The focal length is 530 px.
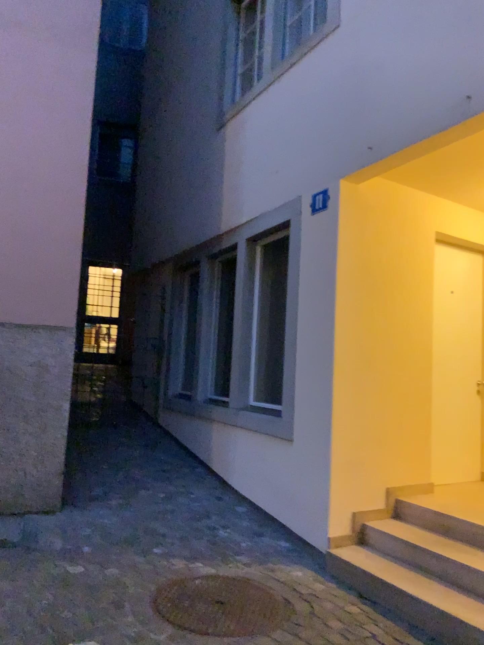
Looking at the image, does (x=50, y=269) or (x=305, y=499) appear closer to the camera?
(x=305, y=499)

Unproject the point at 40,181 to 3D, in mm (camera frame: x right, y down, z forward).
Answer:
(-1618, -1082, 4297)

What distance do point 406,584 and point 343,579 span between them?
375mm

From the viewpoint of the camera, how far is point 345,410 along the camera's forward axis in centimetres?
363

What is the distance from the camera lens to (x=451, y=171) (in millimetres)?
3688

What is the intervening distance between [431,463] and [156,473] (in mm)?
2435

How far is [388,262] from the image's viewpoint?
3.96 meters

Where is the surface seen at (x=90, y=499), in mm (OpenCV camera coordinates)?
(-1210, 1478, 4293)

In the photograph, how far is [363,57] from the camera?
357cm

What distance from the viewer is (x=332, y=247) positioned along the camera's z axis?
3.70 metres

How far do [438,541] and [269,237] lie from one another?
2645 mm

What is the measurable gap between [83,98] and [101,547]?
346cm

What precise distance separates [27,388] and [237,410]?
1.77m

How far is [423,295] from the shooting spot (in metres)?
4.25

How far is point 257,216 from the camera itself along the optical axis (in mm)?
4699

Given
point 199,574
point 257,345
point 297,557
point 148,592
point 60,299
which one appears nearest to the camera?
point 148,592

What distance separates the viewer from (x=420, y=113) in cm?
306

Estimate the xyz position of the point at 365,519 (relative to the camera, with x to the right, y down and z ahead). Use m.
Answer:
(0.84, 1.37, 3.59)

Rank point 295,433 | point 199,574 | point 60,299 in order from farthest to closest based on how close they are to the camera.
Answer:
point 60,299
point 295,433
point 199,574

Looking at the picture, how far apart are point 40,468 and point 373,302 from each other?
2797 millimetres

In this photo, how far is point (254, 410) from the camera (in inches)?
179

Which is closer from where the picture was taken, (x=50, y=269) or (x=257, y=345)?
(x=50, y=269)

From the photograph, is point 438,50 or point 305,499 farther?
point 305,499
